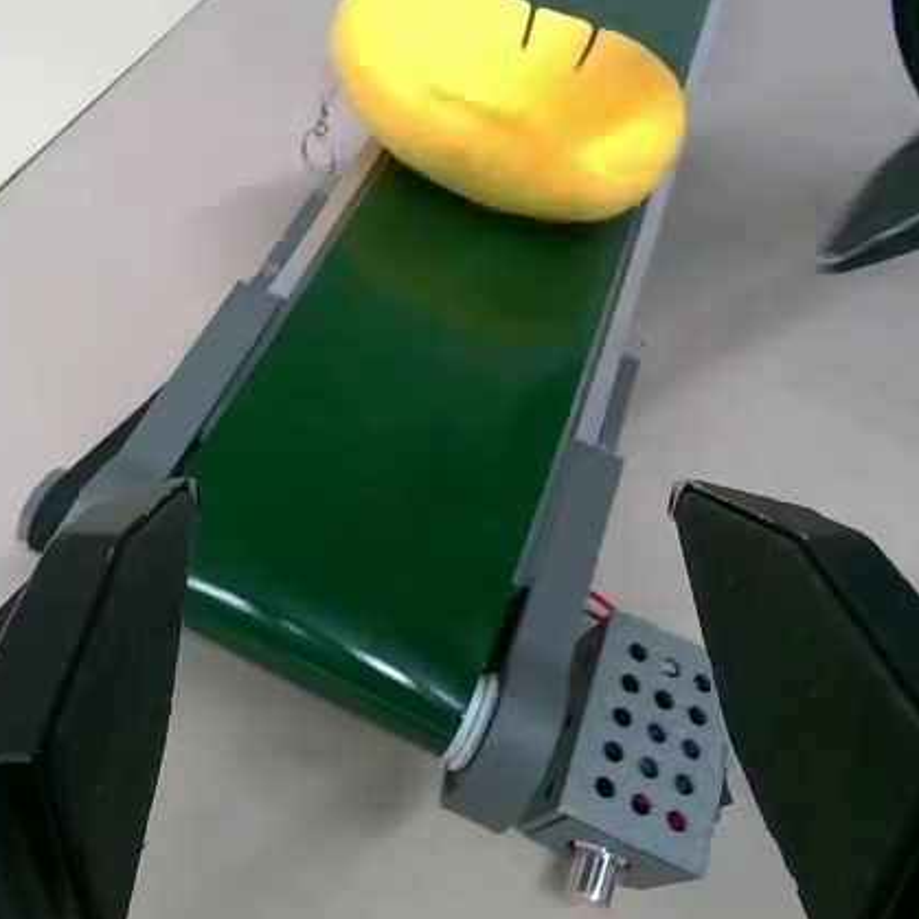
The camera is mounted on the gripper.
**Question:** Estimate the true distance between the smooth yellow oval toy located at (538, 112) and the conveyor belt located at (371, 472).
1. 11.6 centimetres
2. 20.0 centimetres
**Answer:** 1. 11.6 centimetres

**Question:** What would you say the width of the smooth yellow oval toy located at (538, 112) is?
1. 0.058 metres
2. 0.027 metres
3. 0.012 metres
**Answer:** 1. 0.058 metres

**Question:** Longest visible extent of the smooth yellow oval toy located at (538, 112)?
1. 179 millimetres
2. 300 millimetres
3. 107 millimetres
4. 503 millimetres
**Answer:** 3. 107 millimetres

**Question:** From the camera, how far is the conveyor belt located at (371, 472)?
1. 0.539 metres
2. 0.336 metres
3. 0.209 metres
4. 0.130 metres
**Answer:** 3. 0.209 metres

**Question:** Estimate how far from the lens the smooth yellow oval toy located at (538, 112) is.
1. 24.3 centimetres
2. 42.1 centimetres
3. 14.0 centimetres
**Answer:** 1. 24.3 centimetres

